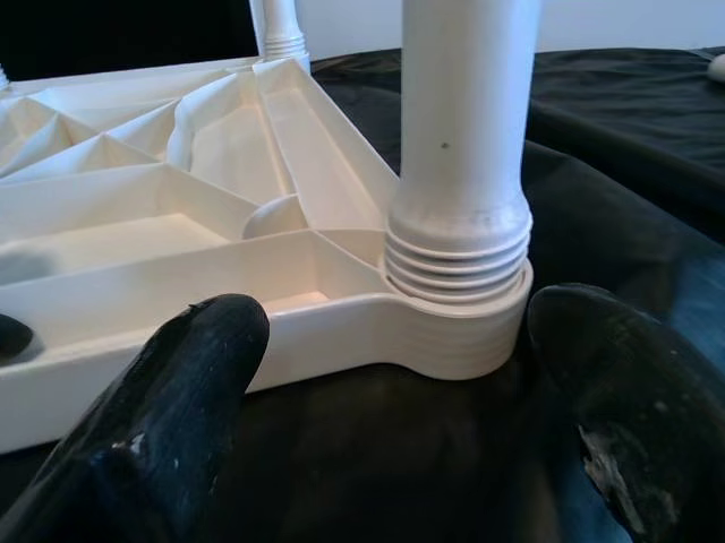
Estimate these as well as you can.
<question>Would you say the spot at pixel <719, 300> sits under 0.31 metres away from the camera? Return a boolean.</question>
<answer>true</answer>
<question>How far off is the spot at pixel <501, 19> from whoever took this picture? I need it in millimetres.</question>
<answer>That's 96 millimetres.</answer>
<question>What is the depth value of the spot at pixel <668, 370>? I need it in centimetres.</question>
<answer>Approximately 6.4 centimetres.</answer>
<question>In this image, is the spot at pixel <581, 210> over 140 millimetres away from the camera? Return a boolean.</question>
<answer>true</answer>
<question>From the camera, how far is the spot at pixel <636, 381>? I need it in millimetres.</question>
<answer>Its depth is about 67 millimetres.</answer>
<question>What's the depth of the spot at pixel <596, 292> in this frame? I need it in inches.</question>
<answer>Looks like 3.4 inches.</answer>
